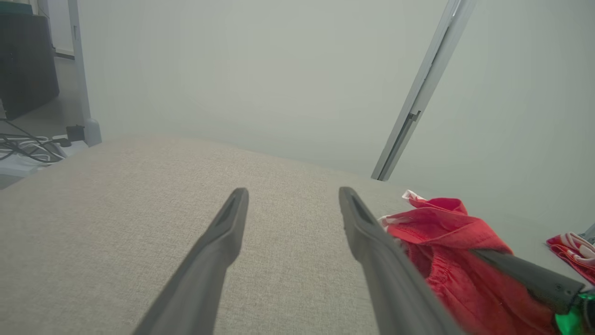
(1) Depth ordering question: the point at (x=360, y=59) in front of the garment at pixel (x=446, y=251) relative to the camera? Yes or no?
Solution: no
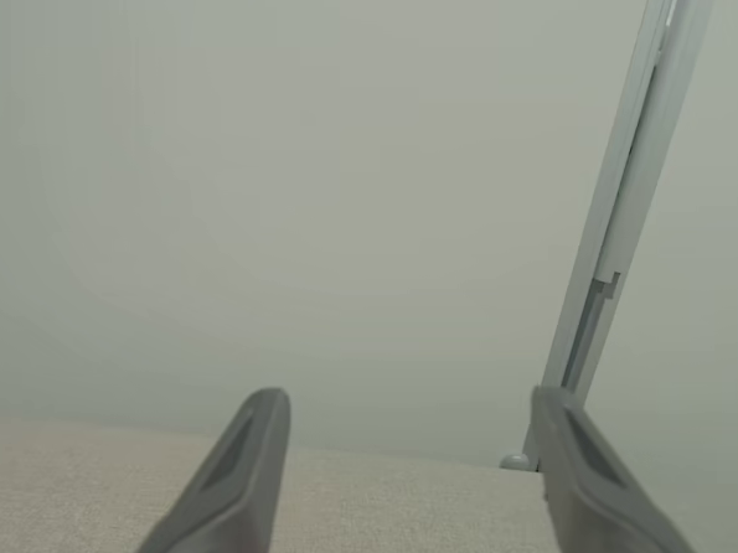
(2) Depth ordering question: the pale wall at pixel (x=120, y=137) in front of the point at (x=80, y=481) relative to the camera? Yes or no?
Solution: no
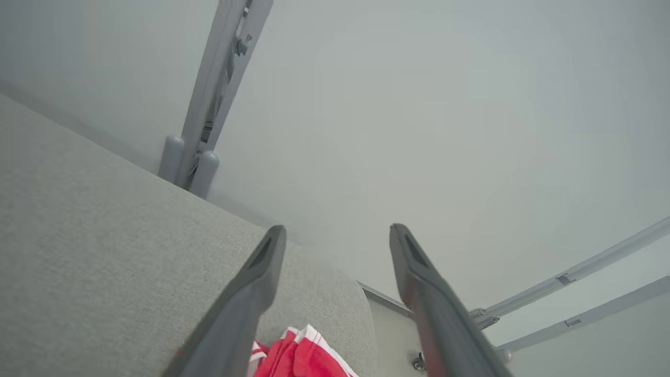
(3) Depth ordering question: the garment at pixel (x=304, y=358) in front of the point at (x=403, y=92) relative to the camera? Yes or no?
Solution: yes
